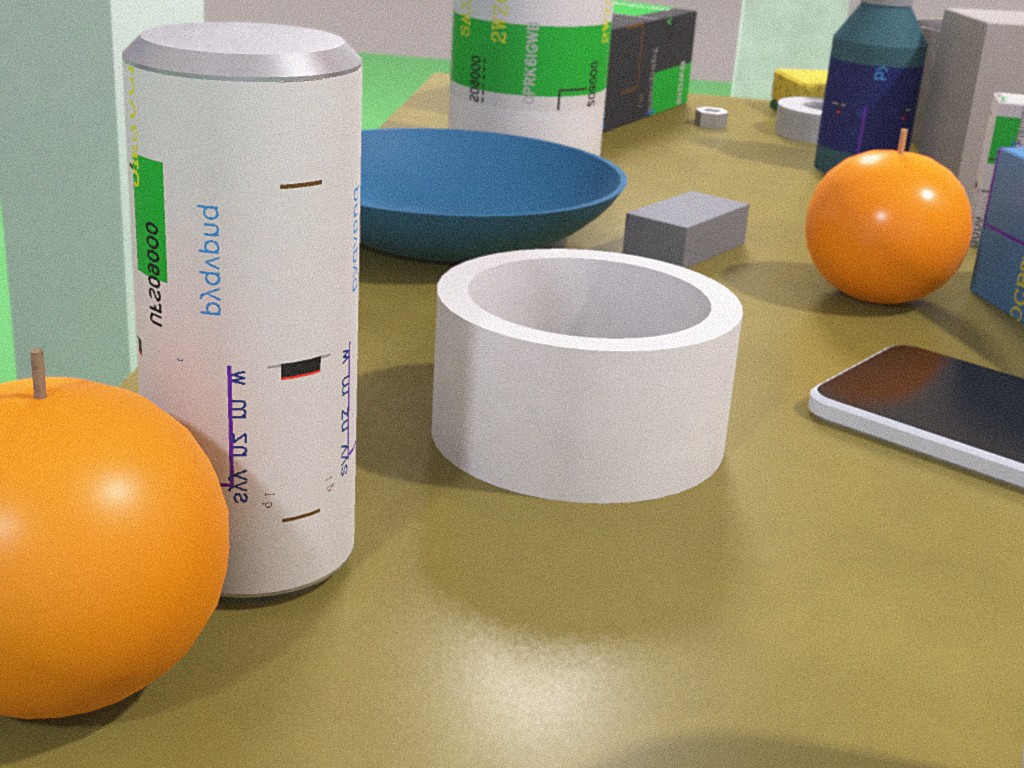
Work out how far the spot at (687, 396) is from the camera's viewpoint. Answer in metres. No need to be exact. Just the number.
0.39
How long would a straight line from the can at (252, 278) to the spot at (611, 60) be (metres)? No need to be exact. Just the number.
0.59
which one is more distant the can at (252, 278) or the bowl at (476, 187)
bowl
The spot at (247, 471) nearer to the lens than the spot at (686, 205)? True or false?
True
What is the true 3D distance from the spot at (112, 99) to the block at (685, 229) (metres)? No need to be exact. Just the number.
1.23
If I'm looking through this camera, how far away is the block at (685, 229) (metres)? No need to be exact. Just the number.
0.60
